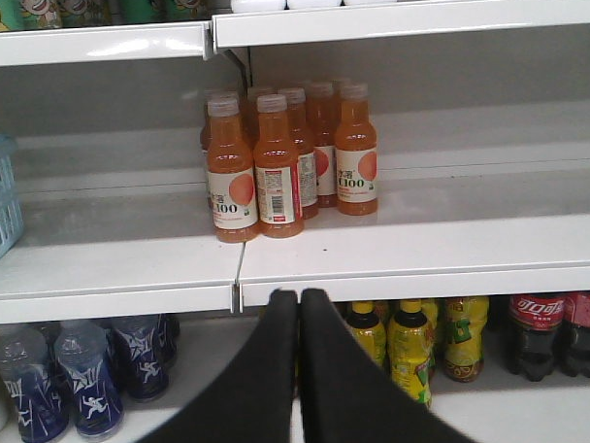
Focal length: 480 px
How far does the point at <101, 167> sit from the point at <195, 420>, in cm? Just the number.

89.4

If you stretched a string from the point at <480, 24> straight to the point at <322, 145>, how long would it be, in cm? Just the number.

32.5

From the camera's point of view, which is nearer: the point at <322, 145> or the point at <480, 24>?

point at <480, 24>

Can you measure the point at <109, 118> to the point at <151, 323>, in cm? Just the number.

36.7

